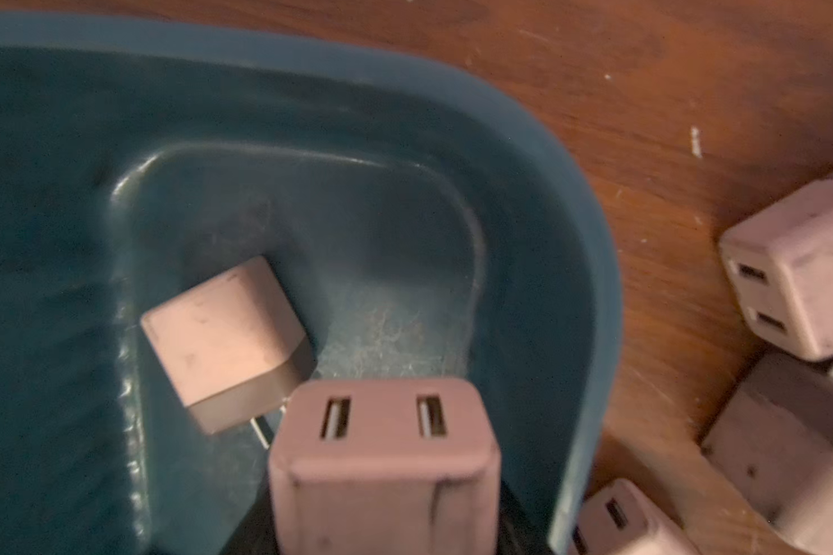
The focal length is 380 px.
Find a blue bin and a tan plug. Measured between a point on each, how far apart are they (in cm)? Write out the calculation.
Blue bin: at (77, 162), depth: about 12.2 cm
Tan plug: at (227, 335), depth: about 12.0 cm
Difference across the image: about 7.2 cm
Depth difference = 12.2 - 12.0 = 0.2 cm
Distance = sqrt(difference across the image^2 + depth difference^2) = sqrt(7.2^2 + 0.2^2) = 7.2 cm
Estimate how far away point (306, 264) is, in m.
0.140
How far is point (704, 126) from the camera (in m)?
0.125
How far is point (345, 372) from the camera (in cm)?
14.9
